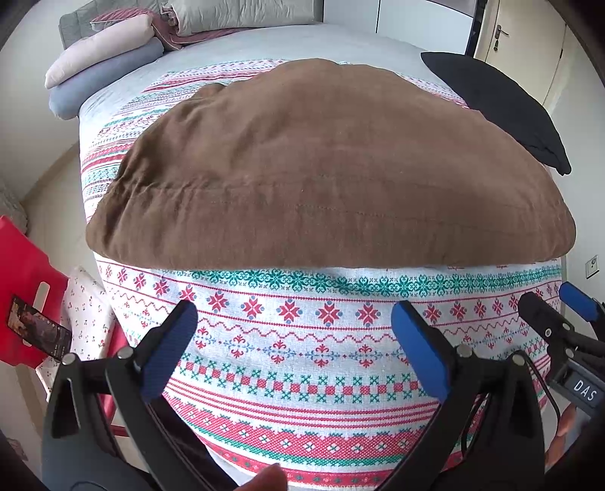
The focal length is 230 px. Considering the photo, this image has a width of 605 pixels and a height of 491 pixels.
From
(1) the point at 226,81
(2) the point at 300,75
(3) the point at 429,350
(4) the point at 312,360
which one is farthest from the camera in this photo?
(1) the point at 226,81

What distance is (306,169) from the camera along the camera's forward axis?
174 mm

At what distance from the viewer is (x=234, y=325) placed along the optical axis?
6.42 inches

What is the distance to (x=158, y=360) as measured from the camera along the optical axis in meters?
0.068

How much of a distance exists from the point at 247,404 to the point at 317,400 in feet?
0.153

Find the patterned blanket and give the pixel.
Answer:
(303, 340)

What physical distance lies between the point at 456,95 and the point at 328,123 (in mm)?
583

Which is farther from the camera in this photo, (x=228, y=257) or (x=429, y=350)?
(x=228, y=257)

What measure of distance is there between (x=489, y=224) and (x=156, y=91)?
726 millimetres

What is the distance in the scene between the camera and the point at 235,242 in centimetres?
15.2

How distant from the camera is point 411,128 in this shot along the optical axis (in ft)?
0.726

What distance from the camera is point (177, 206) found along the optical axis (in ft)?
0.528

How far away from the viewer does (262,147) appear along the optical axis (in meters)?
0.197

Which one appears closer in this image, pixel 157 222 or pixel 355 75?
pixel 157 222

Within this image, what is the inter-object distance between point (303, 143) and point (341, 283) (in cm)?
12.4

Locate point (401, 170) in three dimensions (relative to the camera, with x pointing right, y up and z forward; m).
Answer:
(0.089, 0.058, 0.172)

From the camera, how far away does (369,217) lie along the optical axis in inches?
6.05

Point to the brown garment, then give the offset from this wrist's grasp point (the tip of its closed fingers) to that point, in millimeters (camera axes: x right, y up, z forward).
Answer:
(329, 170), offset (28, 88, 41)

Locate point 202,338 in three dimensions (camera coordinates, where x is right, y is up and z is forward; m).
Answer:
(-0.070, -0.076, 0.156)
